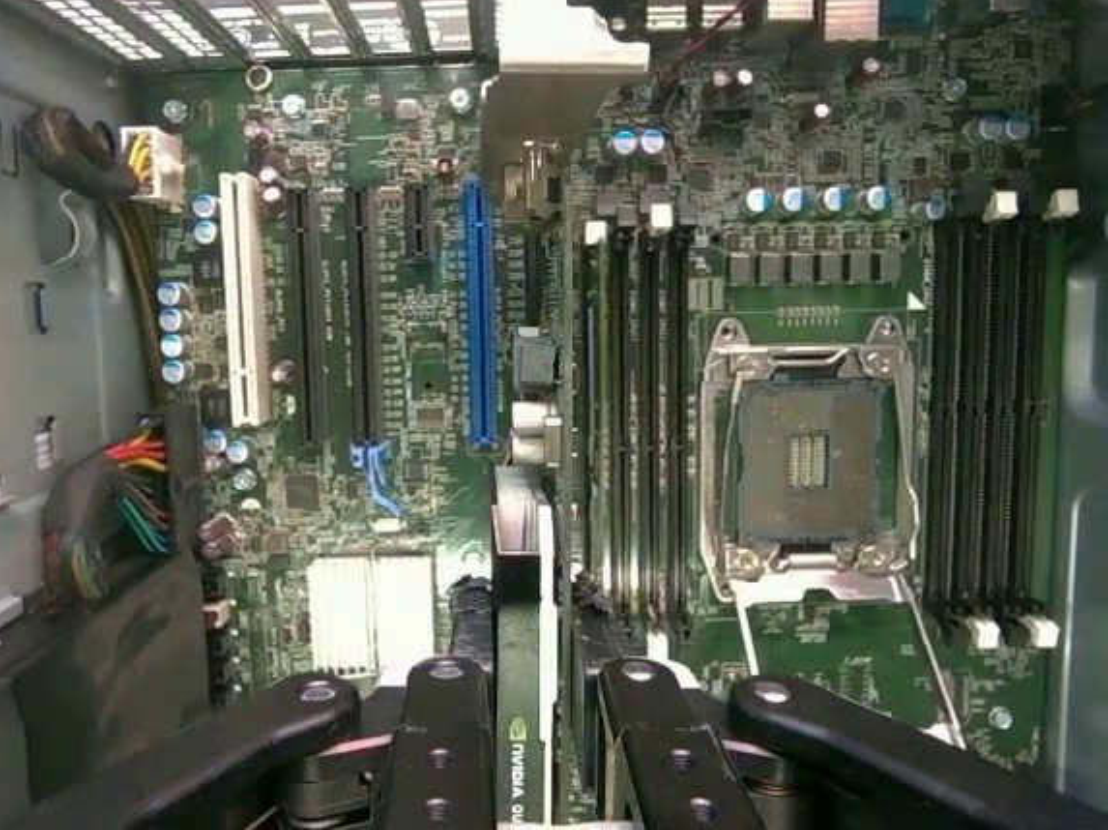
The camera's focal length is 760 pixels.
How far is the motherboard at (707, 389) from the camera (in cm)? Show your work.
Physical size ≈ 30.5 cm
Edges: (200, 407), (1056, 378)
Size in pixels = √((1056 - 200)² + (407 - 378)²) = 856 px
Distance = focal length · physical size / size in pixels = 760 · 30.5 / 856 = 27.1 cm
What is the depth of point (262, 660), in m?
0.284
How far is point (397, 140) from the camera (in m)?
0.266
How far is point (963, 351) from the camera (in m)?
0.267
